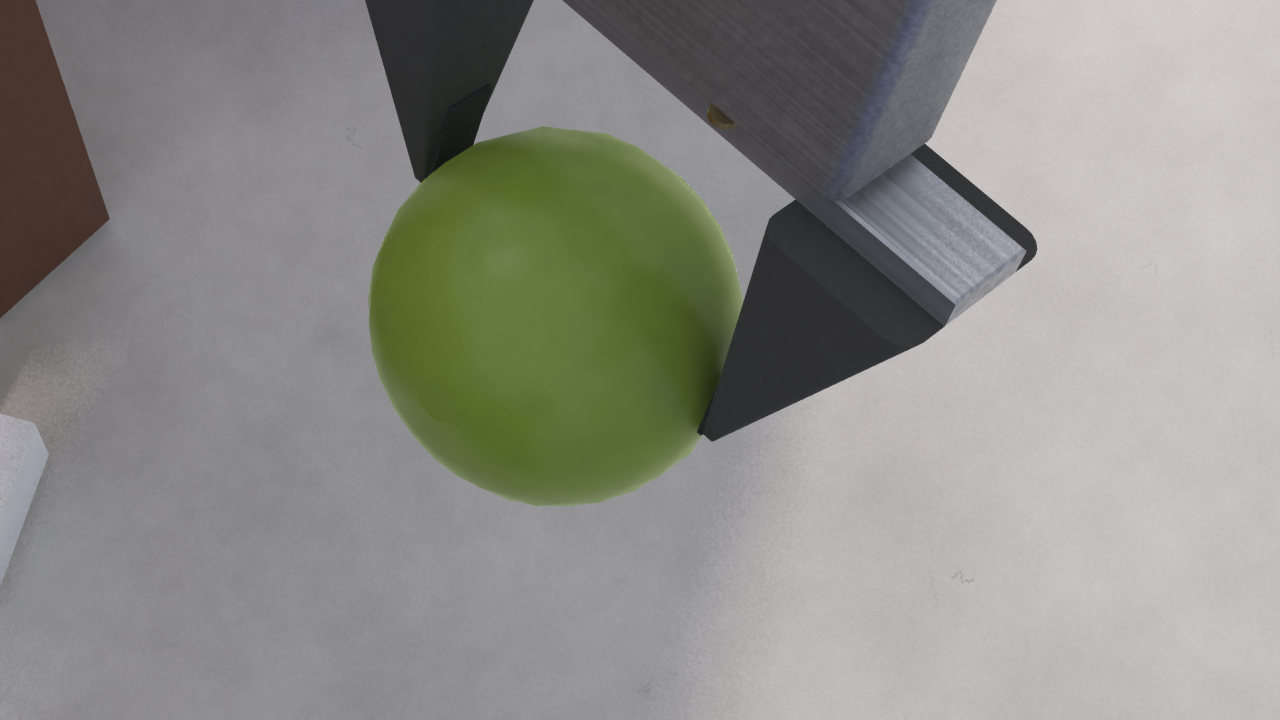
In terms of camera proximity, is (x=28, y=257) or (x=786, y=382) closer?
(x=786, y=382)

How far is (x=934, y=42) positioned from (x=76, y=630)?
0.331 meters

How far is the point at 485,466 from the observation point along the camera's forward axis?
53.7 centimetres

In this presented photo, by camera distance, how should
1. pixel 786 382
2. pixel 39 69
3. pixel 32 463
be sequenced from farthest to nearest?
pixel 32 463 > pixel 39 69 > pixel 786 382

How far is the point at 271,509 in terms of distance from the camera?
742mm

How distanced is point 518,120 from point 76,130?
0.111m

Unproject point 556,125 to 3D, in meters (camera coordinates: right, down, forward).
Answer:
(-0.020, -0.055, 0.777)

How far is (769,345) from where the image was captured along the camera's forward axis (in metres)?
0.505

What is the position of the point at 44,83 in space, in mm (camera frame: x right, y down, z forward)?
(-124, -58, 690)

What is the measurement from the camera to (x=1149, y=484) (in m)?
0.747

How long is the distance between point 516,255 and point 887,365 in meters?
0.247

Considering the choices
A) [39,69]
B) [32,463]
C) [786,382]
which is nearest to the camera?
[786,382]

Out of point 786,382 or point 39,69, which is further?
point 39,69

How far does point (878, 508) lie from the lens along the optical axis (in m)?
0.744

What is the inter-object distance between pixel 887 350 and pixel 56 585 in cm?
30.6

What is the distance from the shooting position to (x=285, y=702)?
726mm

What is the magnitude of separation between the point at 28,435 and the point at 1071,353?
23.6 centimetres

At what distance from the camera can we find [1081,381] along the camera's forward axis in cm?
75.5

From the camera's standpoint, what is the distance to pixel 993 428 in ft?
2.464

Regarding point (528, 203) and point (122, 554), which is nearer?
point (528, 203)

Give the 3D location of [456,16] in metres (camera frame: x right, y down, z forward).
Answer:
(-0.029, -0.054, 0.522)

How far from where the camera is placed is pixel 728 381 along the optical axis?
0.522 metres

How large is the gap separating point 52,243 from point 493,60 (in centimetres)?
23.2
